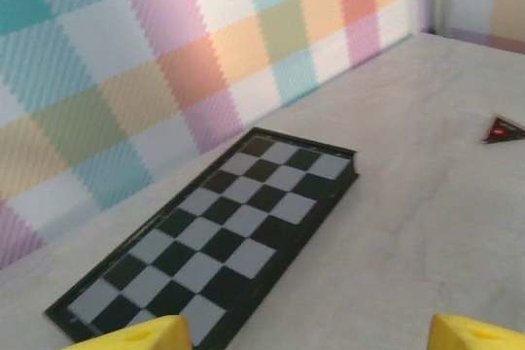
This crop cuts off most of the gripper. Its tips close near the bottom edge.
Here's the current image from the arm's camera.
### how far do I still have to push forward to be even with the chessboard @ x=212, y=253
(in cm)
About 27.5 centimetres

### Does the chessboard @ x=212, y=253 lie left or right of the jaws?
Left

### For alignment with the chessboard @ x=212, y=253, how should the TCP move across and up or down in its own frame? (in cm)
10.1 centimetres to the left and 16.9 centimetres down

